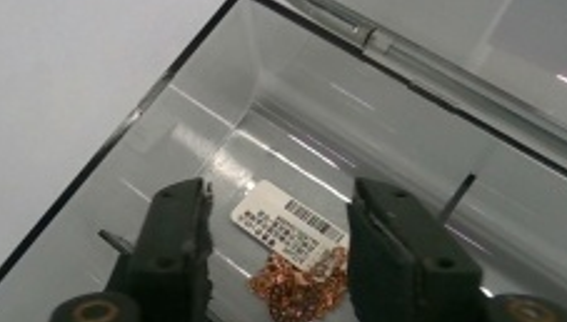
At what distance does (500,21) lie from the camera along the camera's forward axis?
0.165 m

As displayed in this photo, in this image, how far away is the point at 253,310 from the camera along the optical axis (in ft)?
0.449

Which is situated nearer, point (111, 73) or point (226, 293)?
point (226, 293)

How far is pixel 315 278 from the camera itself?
0.453ft

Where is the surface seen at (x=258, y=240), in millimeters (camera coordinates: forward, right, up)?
(143, -7, -21)

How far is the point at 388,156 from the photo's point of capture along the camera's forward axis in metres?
0.150

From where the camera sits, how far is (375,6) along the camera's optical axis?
0.554 ft

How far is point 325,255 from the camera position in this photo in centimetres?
14.0

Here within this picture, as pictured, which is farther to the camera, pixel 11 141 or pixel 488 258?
pixel 11 141

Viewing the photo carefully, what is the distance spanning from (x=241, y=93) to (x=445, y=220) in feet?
0.214

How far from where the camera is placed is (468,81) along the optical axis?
15.1 centimetres

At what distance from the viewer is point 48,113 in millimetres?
165

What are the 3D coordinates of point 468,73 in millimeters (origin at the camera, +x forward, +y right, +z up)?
(151, 49, 23)

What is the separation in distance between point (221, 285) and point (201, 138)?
4.1 cm

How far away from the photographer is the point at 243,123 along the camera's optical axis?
6.12 inches

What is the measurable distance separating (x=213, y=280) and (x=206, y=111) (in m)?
0.047

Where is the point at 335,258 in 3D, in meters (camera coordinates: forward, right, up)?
(0.140, 0.013, -0.025)

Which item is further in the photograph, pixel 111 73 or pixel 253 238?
pixel 111 73

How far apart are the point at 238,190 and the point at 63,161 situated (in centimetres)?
5.5

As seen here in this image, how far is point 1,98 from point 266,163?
0.296 ft

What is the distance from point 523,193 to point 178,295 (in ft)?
0.343
